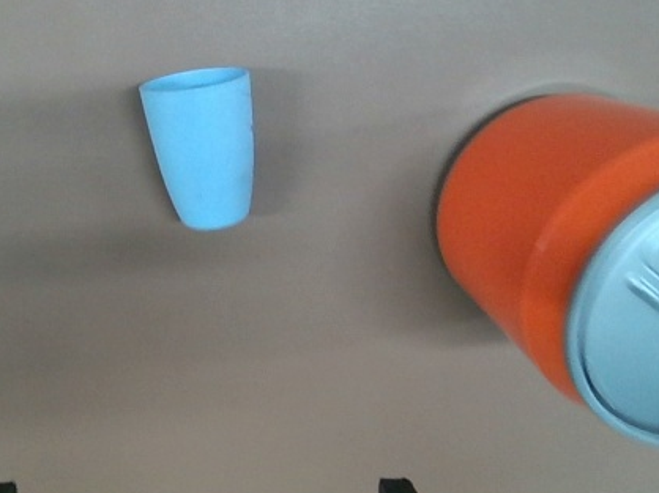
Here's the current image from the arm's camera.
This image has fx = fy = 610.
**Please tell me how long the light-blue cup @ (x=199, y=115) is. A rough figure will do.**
Approximately 12 centimeters

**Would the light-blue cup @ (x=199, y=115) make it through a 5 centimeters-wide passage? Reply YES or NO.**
NO

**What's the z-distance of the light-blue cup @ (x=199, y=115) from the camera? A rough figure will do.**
Approximately 41 centimeters

